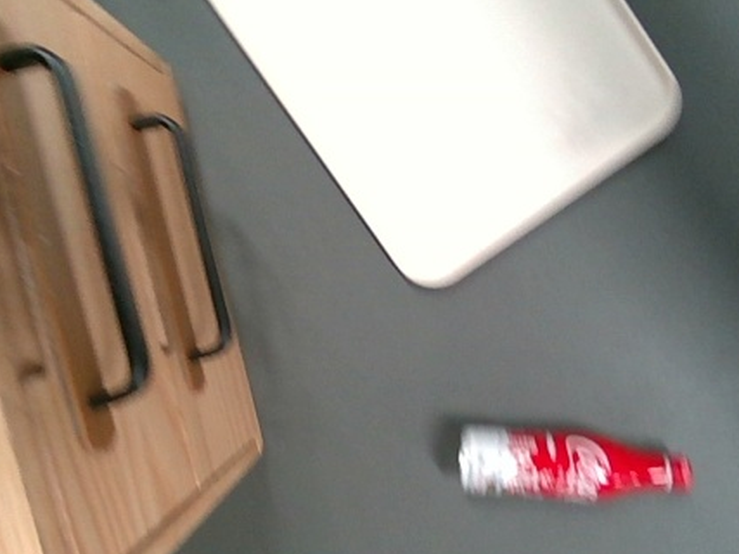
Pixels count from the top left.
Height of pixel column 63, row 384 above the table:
0.292m
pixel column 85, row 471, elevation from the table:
0.293m
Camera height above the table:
0.570m
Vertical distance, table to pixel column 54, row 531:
0.326m
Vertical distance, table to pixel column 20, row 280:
0.304m
